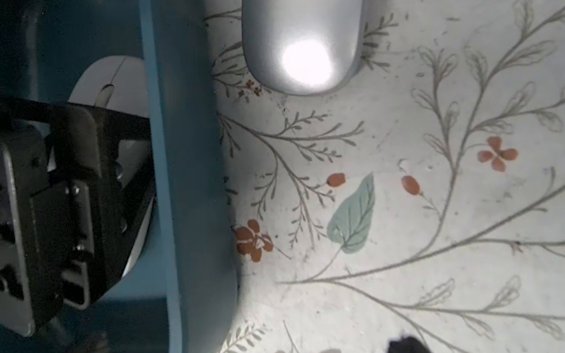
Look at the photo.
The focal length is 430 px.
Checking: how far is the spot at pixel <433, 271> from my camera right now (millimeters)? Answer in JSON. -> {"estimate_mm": 181}
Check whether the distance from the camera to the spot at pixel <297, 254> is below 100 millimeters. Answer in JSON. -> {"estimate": false}
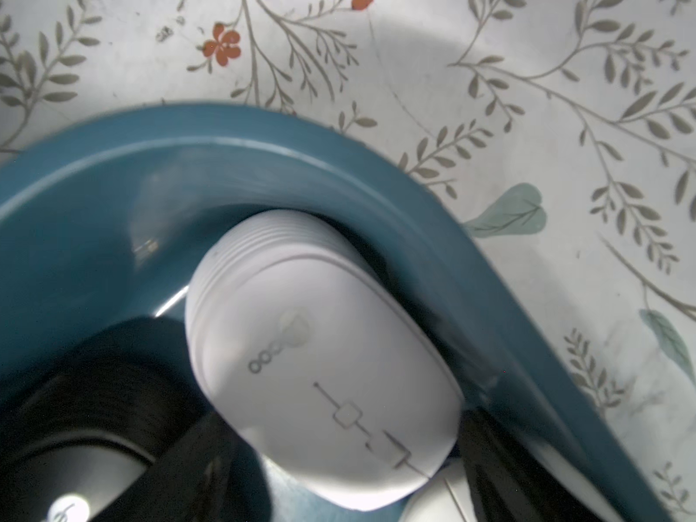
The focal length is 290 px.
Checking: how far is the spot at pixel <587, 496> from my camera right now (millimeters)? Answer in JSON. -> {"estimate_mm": 92}
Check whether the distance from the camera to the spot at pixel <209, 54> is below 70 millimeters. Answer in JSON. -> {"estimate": false}
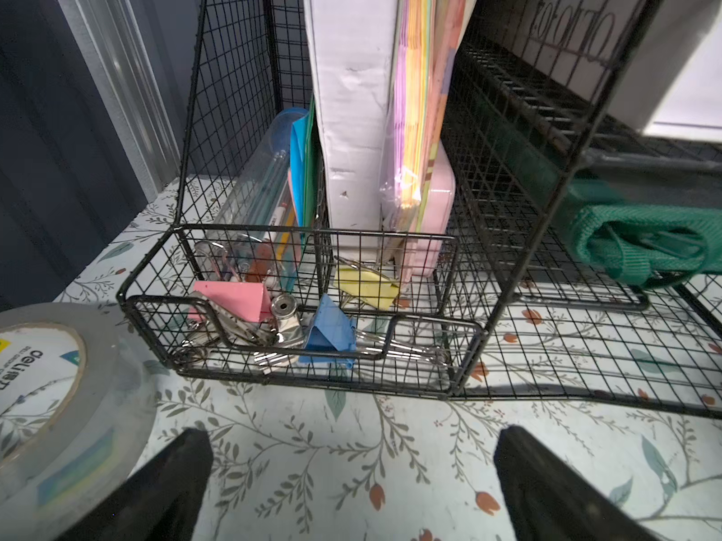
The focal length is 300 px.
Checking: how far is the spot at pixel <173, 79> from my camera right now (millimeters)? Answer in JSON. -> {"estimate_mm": 361}
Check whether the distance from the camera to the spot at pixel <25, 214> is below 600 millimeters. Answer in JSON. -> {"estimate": true}
